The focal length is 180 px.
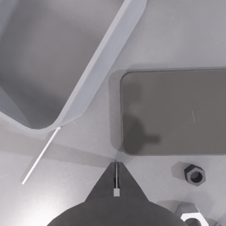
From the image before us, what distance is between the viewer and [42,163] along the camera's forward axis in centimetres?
17.8

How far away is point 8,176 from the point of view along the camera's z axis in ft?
0.596

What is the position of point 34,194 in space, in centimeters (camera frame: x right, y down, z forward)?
(-7.8, 8.2, 18.2)

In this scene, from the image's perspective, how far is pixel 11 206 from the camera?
0.185m

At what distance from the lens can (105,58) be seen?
4.66 inches

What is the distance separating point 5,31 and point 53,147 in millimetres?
114

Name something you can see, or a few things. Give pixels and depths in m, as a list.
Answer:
- hex key (41, 155): 0.173 m
- phone (195, 112): 0.153 m
- bin (43, 56): 0.163 m
- nut (198, 179): 0.164 m

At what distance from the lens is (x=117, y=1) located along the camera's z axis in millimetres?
153

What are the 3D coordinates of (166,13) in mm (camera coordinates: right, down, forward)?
(47, -86, 154)

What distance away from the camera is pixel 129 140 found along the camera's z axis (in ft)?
0.526

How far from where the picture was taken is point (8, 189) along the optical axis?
0.601ft

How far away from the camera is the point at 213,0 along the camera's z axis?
0.150m

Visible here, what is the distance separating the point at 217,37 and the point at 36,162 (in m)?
0.202
